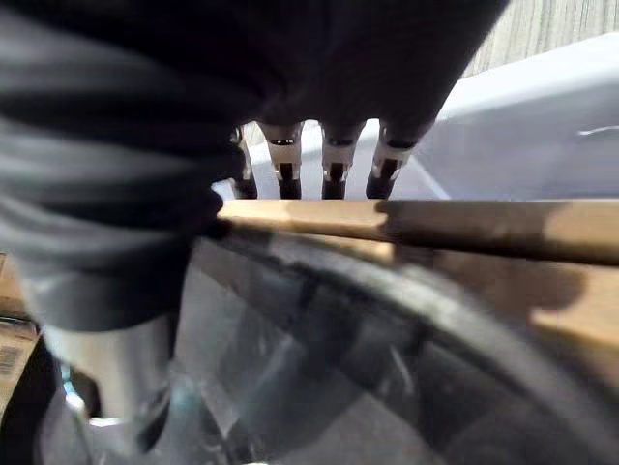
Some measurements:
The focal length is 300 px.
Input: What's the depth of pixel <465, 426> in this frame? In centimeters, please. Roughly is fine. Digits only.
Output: 7
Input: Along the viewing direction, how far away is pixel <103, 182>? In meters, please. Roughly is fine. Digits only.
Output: 0.05
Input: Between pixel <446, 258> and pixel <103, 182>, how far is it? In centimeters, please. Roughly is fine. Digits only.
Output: 7
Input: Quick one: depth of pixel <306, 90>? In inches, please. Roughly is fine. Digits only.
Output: 3
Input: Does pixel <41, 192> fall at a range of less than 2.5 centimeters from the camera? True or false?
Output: False
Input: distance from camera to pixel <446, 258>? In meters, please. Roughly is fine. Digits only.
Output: 0.08
